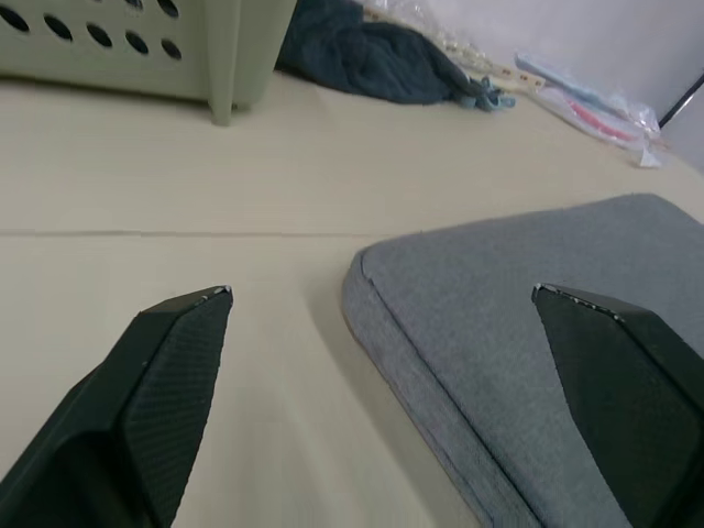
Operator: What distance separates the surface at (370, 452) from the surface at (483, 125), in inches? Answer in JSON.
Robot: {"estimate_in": 17.2}
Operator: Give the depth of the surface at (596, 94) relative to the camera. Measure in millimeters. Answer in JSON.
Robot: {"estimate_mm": 714}
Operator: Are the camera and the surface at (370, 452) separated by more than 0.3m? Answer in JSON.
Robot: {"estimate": false}
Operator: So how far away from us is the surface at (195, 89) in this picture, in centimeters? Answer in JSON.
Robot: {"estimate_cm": 27.9}
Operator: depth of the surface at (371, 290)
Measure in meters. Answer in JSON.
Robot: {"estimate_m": 0.183}
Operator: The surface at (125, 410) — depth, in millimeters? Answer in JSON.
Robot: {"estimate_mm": 56}
